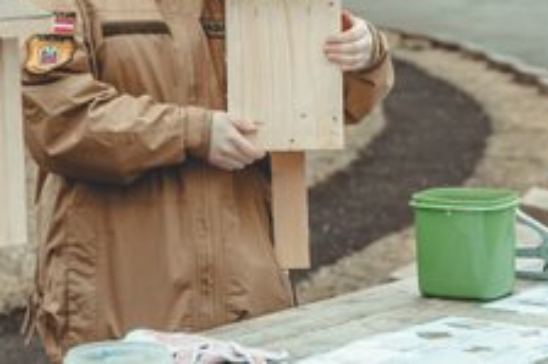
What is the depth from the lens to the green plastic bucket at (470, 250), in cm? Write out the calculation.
Edge pixels: (464, 187), (464, 300)
Physical size across the view ≈ 23.9 cm
Apparent size = 300 - 187 = 113 px
Focal length ≈ 1770 px
Distance from the camera = focal length * physical size / apparent size = 1770 * 23.9 / 113 = 374.4 cm
